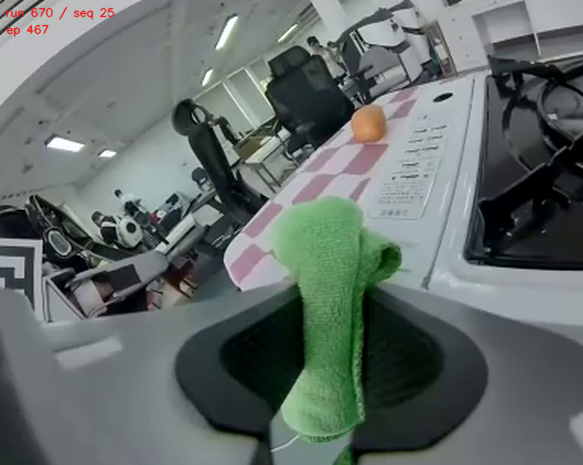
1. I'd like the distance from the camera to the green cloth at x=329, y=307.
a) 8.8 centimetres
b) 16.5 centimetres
a) 8.8 centimetres
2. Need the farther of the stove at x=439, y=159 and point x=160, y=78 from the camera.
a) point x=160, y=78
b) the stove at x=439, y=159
a) point x=160, y=78
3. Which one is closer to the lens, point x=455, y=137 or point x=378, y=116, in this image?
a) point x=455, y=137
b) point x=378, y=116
a) point x=455, y=137
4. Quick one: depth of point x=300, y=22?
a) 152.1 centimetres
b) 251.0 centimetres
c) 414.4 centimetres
c) 414.4 centimetres
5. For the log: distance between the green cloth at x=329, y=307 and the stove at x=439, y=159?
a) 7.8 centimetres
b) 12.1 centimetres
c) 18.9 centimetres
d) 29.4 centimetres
b) 12.1 centimetres
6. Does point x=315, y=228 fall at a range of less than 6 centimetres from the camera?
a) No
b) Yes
a) No
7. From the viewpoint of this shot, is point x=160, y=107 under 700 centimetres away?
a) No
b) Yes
b) Yes
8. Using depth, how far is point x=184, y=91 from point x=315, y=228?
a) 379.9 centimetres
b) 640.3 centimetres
b) 640.3 centimetres
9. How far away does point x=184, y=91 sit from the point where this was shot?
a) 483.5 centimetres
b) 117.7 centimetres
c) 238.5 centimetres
a) 483.5 centimetres
